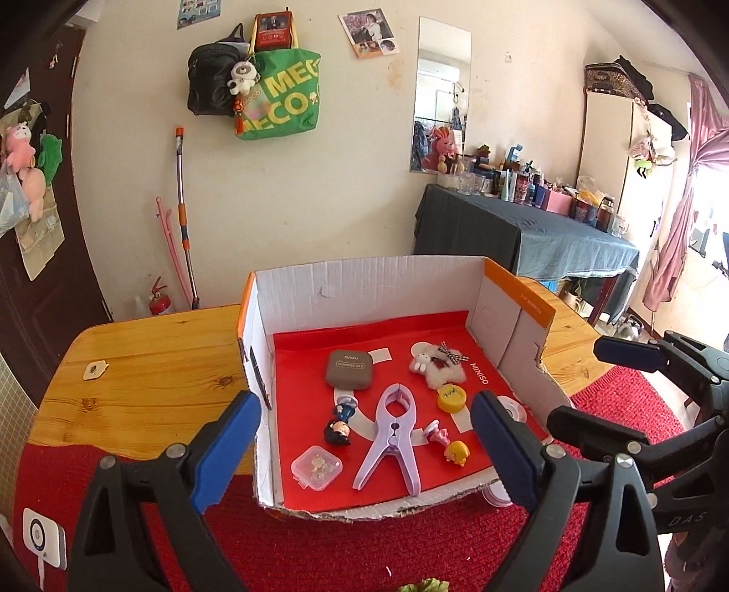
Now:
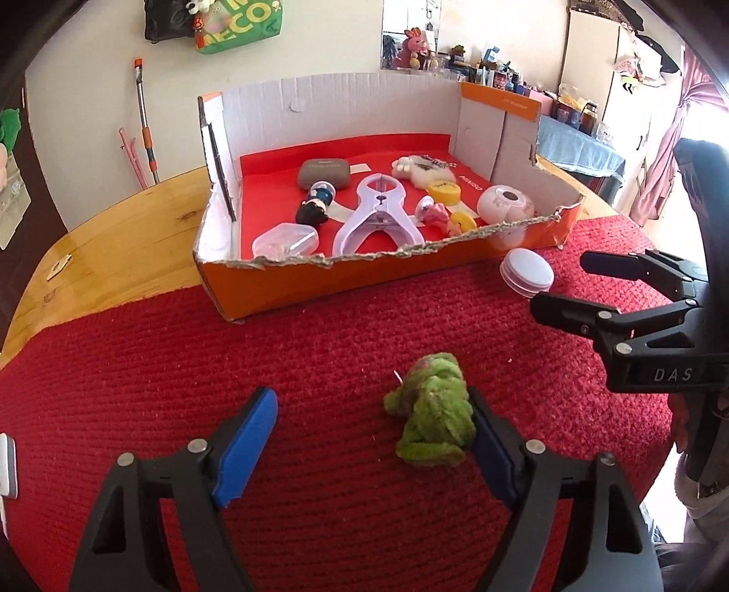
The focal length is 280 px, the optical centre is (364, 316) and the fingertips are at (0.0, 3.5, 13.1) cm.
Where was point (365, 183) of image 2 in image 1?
[383, 402]
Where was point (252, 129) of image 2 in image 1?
[285, 311]
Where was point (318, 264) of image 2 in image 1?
[343, 522]
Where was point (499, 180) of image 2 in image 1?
[505, 373]
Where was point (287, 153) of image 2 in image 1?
[316, 334]
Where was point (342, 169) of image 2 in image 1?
[366, 371]
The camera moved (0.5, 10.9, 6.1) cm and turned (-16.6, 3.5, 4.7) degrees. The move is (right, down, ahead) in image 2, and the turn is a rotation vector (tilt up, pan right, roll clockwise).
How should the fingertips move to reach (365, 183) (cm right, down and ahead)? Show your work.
In image 1: (383, 402)
Lens distortion: too large to triangulate
Depth ≈ 20.4 cm
Right of the camera ≈ 0.0 cm
Down from the camera ≈ -10.5 cm
Offset = (right, down, depth) − fingertips = (0.0, -10.5, 20.4) − (0.0, 3.5, 13.1) = (0.0, -14.0, 7.3) cm
Between the fingers? no
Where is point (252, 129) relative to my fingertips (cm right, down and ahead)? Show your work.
In image 1: (285, 311)
Lens distortion: too large to triangulate
Depth ≈ 22.2 cm
Right of the camera ≈ -11.4 cm
Down from the camera ≈ -19.1 cm
Offset = (right, down, depth) − fingertips = (-11.4, -19.1, 22.2) − (0.0, 3.5, 13.1) = (-11.4, -22.6, 9.1) cm
Between the fingers? no
